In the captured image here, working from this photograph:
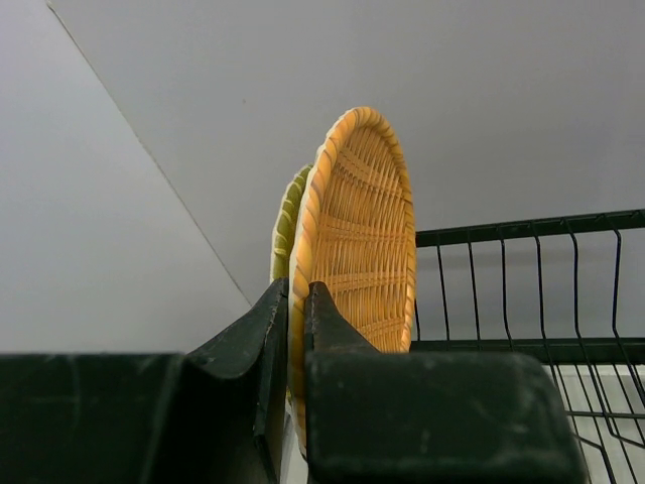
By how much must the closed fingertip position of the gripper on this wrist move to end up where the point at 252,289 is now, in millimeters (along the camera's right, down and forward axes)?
(-69, 36, 326)

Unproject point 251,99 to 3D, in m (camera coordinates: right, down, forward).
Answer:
(-0.050, -0.115, 0.311)

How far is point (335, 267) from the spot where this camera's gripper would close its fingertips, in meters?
0.052

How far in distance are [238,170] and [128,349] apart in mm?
176

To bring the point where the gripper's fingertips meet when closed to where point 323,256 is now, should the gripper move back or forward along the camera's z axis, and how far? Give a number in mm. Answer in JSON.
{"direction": "forward", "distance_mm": 36}

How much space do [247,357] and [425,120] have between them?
10.76 inches

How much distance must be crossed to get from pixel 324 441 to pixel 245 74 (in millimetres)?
309

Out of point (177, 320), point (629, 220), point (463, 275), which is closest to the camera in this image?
point (629, 220)

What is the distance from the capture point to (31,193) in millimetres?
254

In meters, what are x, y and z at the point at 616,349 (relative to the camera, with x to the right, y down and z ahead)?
(0.302, 0.104, 0.392)

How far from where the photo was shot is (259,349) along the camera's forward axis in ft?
0.273

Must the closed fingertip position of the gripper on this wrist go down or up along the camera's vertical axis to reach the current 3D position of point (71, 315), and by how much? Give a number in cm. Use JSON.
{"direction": "down", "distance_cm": 3.1}

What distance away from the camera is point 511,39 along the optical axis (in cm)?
25.7

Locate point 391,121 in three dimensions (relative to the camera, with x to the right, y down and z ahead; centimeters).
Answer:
(6.0, -9.7, 30.8)

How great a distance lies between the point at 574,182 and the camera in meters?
0.320

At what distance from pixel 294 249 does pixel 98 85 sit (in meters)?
0.280

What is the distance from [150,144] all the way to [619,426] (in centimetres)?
52.8

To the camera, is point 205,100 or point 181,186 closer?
point 205,100

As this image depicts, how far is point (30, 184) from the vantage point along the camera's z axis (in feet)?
0.832

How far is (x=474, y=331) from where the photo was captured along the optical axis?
1.527ft

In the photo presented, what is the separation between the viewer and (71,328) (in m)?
0.270

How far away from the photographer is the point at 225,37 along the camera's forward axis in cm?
28.2

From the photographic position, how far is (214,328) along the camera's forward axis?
1.391ft

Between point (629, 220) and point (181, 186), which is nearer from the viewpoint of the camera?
point (629, 220)

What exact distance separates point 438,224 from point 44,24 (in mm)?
347

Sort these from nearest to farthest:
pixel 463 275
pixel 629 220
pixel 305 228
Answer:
pixel 305 228 < pixel 629 220 < pixel 463 275

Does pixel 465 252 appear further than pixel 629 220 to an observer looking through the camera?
Yes
